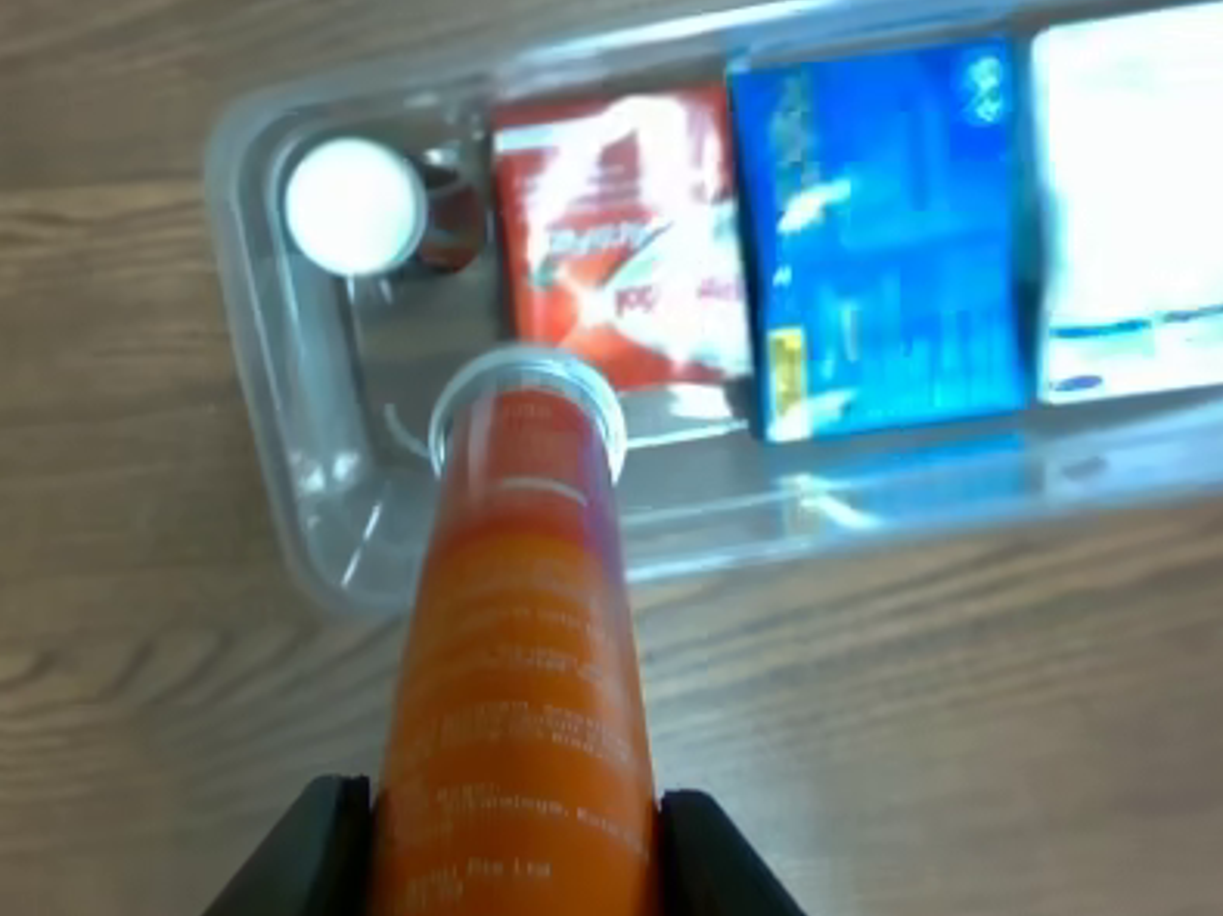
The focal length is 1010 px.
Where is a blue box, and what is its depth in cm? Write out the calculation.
Location: (880, 197)
Endpoints: (871, 57), (901, 422)
Apparent size = sqrt((901 - 871)^2 + (422 - 57)^2) = 366 px
True size ≈ 10.9 cm
Distance from the camera = focal length * true size / apparent size = 1010 * 10.9 / 366 = 30.1 cm
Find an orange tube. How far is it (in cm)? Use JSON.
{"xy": [513, 902], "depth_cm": 7.1}
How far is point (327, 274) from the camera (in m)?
0.34
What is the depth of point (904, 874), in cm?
39.8
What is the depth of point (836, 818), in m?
0.39
